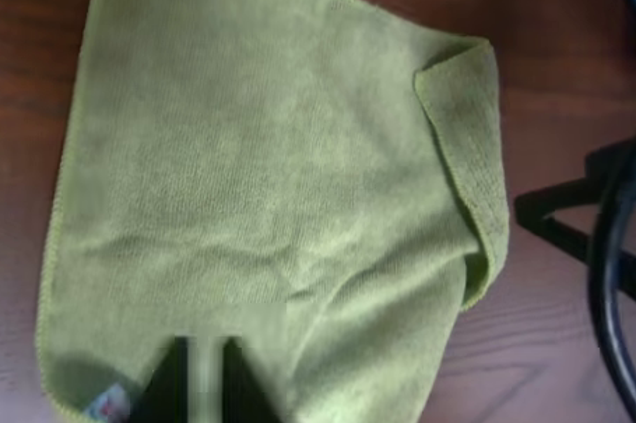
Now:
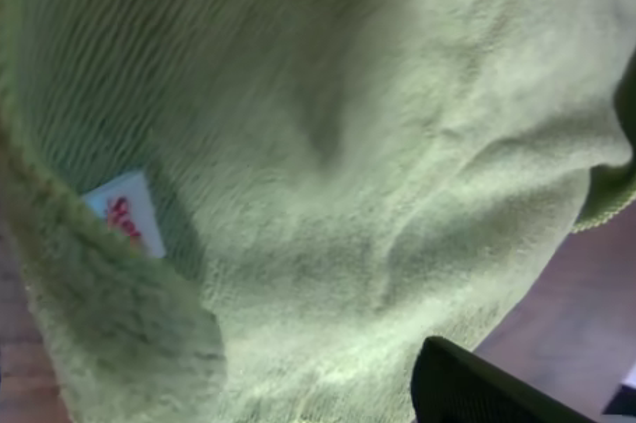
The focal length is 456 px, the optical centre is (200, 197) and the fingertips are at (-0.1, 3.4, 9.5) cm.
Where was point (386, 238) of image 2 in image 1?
[288, 364]
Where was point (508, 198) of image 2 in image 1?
[389, 305]
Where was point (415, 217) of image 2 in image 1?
[309, 344]
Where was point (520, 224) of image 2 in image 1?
[400, 321]
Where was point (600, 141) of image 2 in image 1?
[437, 247]
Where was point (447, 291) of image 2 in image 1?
[344, 384]
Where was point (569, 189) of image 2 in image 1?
[445, 280]
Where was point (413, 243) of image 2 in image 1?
[311, 362]
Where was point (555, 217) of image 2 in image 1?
[432, 306]
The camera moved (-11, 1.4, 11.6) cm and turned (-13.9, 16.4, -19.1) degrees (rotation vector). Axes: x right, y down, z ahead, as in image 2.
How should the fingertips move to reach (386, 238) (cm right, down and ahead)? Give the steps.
Same point in image 1: (288, 364)
Lens distortion: small
With the camera's turn undone = (288, 364) rotated by (13.9, -16.4, 19.1) degrees = (118, 245)
Shift in x = 118 - 386 = -268 px
Pixels from centre = 118 - 200 = -82 px
Depth = (focal length · move right - pixels from centre · move ahead) / shift = (456 · (-11) - (-82) · 11.6) / (-268) = (-5016 - (-951.2)) / (-268) = -4064.8 / (-268) = 15.2 cm
Right of the camera = (x - centre x) · depth / focal length = (386 - 200) · 15.2 / 456 = 6.2 cm
Down from the camera = (y - centre y) · depth / focal length = (238 - 197) · 15.2 / 456 = 1.4 cm
From the fingertips = (right, down, depth) - fingertips = (6.2, 1.4, 15.2) - (-0.1, 3.4, 9.5) = (6.3, -2.0, 5.7) cm
Would closing now pinch that exact spot? no
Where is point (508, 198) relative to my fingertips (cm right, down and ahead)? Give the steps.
Same point in image 1: (389, 305)
Lens distortion: small
With the camera's turn undone = (389, 305) rotated by (13.9, -16.4, 19.1) degrees = (223, 220)
Shift in x = 223 - 508 = -285 px
Pixels from centre = 223 - 200 = 23 px
Depth = (focal length · move right - pixels from centre · move ahead) / shift = (456 · (-11) - 23 · 11.6) / (-285) = (-5016 - 266.8) / (-285) = -5282.8 / (-285) = 18.5 cm
Right of the camera = (x - centre x) · depth / focal length = (508 - 200) · 18.5 / 456 = 12.5 cm
Down from the camera = (y - centre y) · depth / focal length = (198 - 197) · 18.5 / 456 = 0.0 cm
From the fingertips = (right, down, depth) - fingertips = (12.5, 0.0, 18.5) - (-0.1, 3.4, 9.5) = (12.6, -3.4, 9.0) cm
Would closing now pinch that exact spot? no
